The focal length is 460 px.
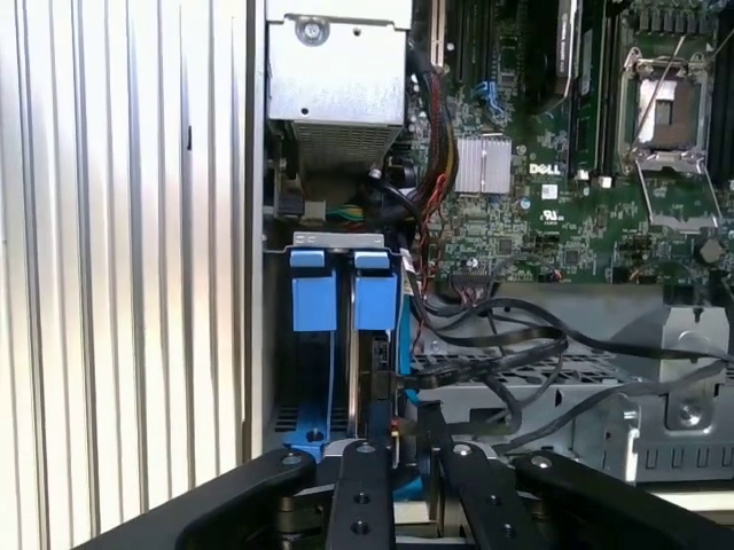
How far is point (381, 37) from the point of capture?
0.675 feet

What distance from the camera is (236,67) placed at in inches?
14.05

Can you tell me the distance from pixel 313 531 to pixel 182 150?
330mm

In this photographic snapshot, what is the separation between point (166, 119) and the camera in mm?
353

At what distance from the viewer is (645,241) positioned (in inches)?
14.74

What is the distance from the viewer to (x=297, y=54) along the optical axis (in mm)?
202

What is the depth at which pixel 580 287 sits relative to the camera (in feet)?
1.28

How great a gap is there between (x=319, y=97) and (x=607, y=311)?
1.049 ft

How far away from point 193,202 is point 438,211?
0.20m

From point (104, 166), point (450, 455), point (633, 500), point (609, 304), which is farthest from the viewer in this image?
point (609, 304)

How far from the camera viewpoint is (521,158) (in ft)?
1.20

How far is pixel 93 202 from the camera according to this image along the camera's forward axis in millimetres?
348

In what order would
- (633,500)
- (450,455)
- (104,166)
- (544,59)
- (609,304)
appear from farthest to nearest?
(609,304)
(104,166)
(544,59)
(450,455)
(633,500)

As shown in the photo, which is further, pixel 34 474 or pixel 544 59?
pixel 34 474

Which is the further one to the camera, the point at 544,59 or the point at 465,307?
the point at 465,307

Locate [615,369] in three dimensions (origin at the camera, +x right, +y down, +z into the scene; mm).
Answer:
(186, 66, 336)

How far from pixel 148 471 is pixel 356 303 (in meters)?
0.27

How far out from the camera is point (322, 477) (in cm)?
10.4

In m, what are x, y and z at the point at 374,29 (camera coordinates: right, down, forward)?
(0.004, -0.115, 0.205)

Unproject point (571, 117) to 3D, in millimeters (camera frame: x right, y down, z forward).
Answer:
(165, -132, 363)

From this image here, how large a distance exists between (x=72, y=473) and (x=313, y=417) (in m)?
0.23

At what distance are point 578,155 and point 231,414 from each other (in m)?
0.35
